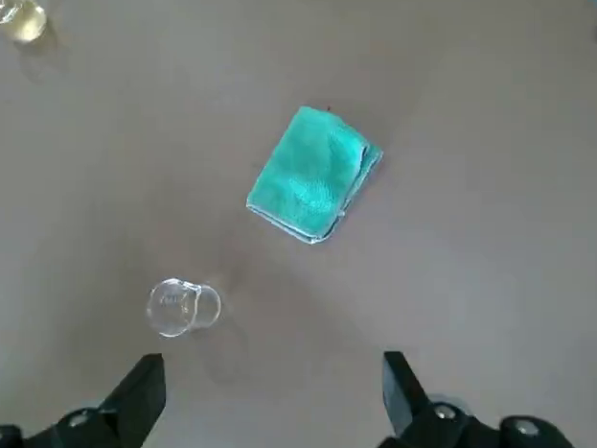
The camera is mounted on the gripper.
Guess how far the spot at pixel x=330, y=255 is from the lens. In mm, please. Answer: The spot at pixel x=330, y=255 sits about 439 millimetres away.
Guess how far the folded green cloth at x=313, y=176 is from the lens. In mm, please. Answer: The folded green cloth at x=313, y=176 sits about 446 millimetres away.
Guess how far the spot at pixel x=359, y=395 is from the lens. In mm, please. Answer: The spot at pixel x=359, y=395 sits about 406 millimetres away.
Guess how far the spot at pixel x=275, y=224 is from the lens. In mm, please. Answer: The spot at pixel x=275, y=224 sits about 458 millimetres away.
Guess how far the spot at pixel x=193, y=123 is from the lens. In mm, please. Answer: The spot at pixel x=193, y=123 sits about 511 millimetres away.
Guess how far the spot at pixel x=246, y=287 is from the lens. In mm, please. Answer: The spot at pixel x=246, y=287 sits about 454 millimetres away.
